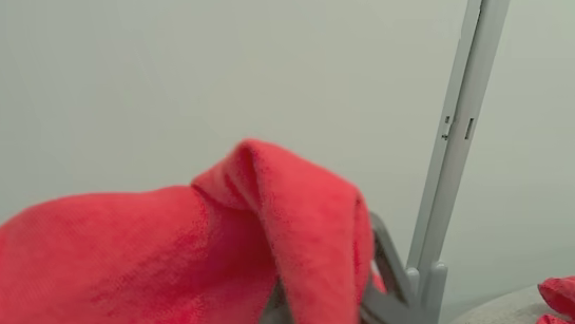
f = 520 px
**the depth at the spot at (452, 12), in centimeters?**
70.8

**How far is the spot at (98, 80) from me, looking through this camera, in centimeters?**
52.3

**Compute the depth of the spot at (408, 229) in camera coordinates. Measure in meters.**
0.814

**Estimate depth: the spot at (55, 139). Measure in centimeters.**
52.2

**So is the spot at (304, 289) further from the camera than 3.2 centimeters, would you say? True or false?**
true

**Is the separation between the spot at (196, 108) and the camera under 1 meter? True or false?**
true

